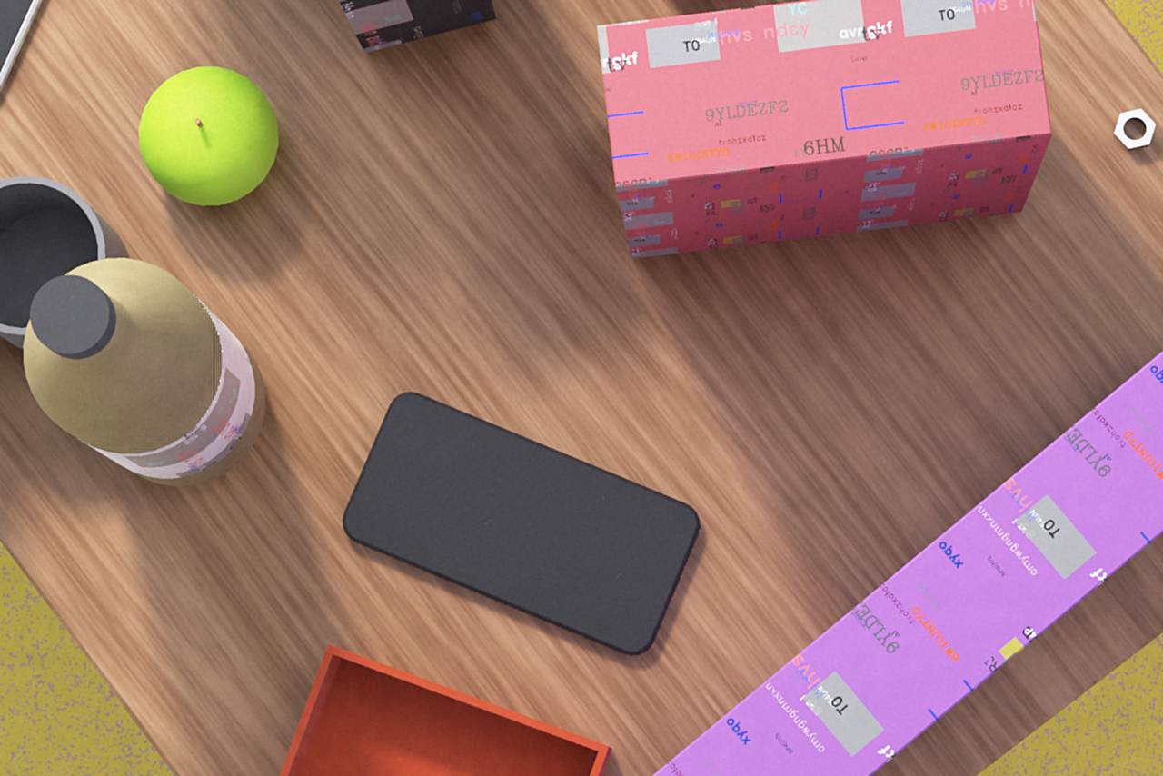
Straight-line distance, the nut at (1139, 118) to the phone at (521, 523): 0.33 meters.
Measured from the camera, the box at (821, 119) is 1.66 meters away.
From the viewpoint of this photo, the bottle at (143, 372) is 1.64 meters away.
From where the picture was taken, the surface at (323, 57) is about 1.88 meters away.
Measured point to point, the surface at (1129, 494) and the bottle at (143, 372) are 0.39 meters apart.
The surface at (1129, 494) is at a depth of 1.64 meters.
